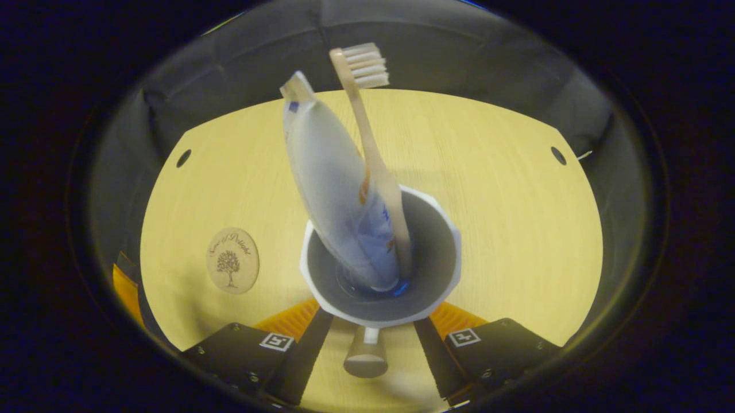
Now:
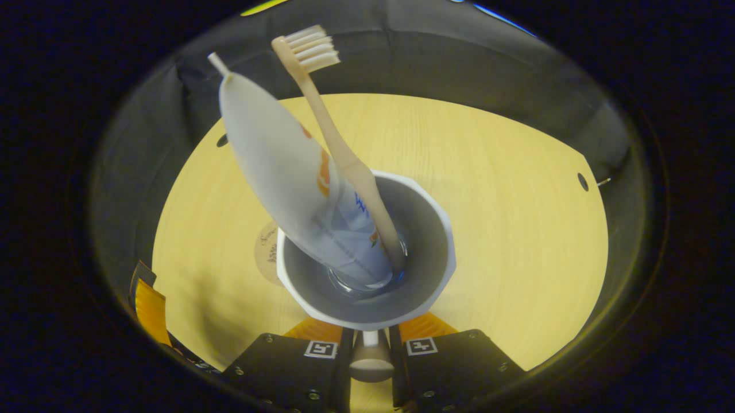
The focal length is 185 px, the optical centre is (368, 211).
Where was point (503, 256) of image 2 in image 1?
[461, 248]
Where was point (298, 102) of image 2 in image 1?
[244, 112]
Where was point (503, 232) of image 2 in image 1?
[457, 220]
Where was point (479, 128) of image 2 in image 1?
[424, 111]
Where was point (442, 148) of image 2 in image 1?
[378, 137]
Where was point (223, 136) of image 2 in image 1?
[182, 156]
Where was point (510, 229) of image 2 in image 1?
[467, 217]
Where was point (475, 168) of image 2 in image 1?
[417, 153]
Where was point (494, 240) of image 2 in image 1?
hidden
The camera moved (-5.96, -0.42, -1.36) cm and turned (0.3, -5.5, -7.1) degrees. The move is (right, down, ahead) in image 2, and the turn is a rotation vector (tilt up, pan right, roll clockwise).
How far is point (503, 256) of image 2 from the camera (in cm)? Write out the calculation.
In image 1: (461, 248)
Lens distortion: too large to triangulate
Estimated depth ~ 17.9 cm
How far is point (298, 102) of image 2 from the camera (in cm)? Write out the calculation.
In image 1: (244, 112)
Lens distortion: too large to triangulate
Estimated depth ~ 32.8 cm
